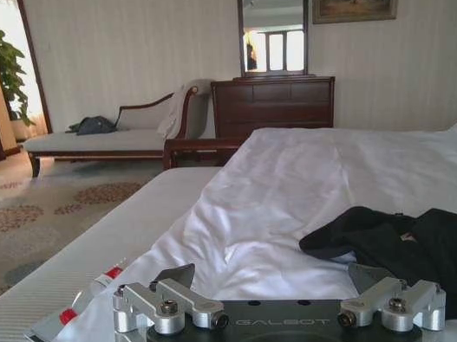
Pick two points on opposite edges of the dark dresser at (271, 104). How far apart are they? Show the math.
Real span ≈ 112.8 cm
Edge pixels: (214, 109), (333, 100)
Span in the image = √((333 − 214)² + (109 − 100)²) = 119 px
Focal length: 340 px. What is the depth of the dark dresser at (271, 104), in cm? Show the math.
Distance = focal length × real span ÷ span in the image = 340 × 112.8 ÷ 119 = 322.3 cm
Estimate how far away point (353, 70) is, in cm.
345.6
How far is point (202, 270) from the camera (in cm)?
58.0
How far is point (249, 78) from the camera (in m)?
3.304
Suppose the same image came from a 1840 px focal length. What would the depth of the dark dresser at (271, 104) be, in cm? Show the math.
Distance = focal length × real span ÷ span in the image = 1840 × 112.8 ÷ 119 = 1744.1 cm
